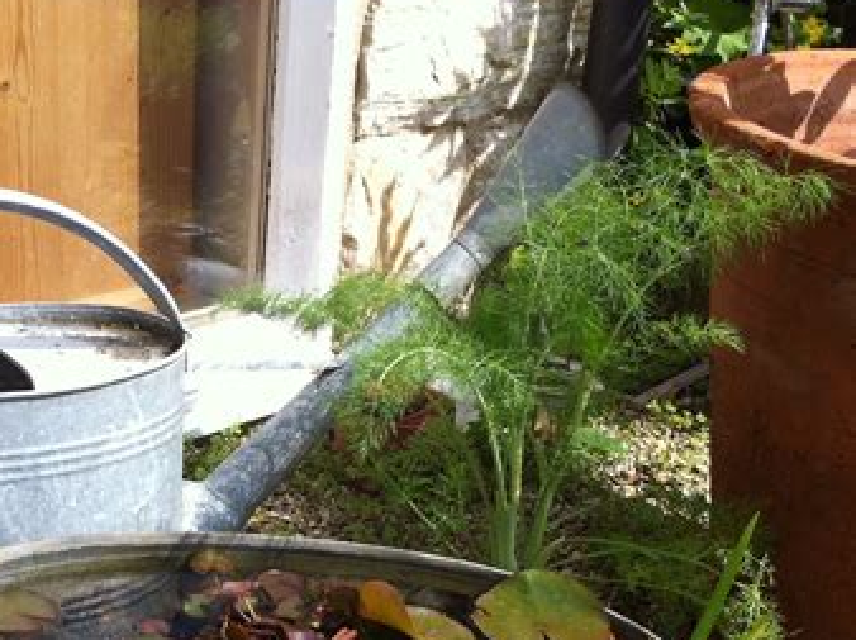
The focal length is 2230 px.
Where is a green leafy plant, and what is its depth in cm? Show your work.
Location: (550, 332)
Endpoints: (363, 459), (814, 175)
Size in pixels = sqrt((814 - 363)**2 + (459 - 175)**2) = 533 px
Actual size ~ 40.6 cm
Distance from the camera = focal length * actual size / size in pixels = 2230 * 40.6 / 533 = 169.9 cm
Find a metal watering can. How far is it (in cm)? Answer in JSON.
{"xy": [51, 390], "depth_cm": 146.7}
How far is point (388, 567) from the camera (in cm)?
147.1
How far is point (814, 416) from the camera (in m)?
1.651
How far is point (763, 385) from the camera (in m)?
1.702
